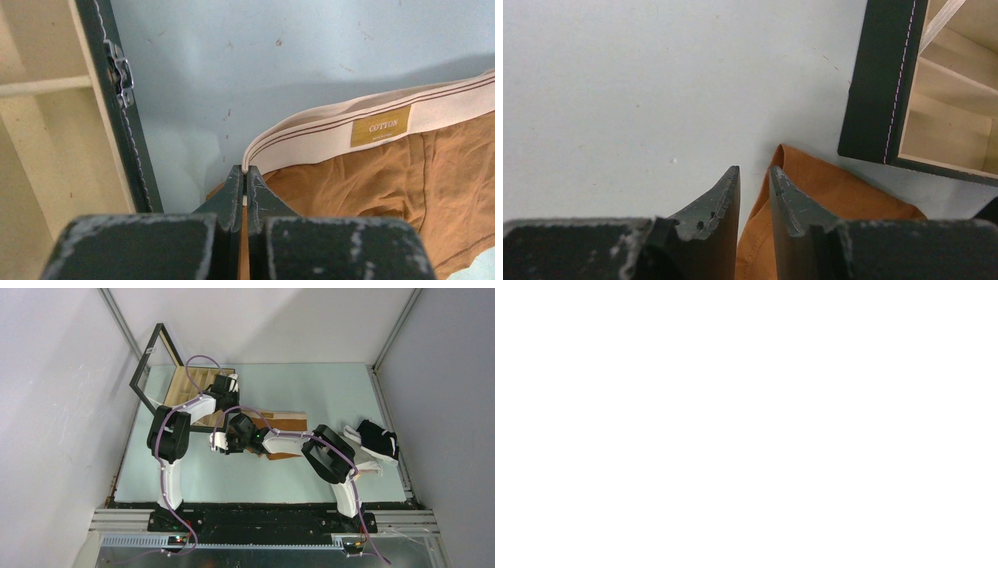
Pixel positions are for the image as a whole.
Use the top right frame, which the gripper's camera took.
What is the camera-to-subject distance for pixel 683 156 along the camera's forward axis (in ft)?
0.532

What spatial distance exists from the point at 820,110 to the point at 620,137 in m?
0.129

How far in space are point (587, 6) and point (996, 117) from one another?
1.093 feet

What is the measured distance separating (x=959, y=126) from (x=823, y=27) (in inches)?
6.24

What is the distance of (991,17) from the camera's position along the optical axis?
0.657 feet

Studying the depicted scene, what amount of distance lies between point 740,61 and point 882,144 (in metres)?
0.100

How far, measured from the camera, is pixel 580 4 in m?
0.140

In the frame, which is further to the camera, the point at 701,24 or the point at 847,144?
the point at 847,144

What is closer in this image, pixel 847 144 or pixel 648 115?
pixel 648 115

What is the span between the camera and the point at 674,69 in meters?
0.157

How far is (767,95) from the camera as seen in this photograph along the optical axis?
178 mm

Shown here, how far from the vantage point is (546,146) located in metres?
0.139

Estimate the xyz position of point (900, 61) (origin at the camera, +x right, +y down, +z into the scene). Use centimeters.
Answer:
(9.0, -4.7, 16.0)

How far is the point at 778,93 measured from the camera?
180 millimetres

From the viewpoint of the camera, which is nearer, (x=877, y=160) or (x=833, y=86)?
(x=877, y=160)

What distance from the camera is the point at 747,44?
17.1 centimetres

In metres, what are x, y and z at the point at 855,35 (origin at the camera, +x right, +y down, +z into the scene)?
(0.077, -0.077, 0.198)
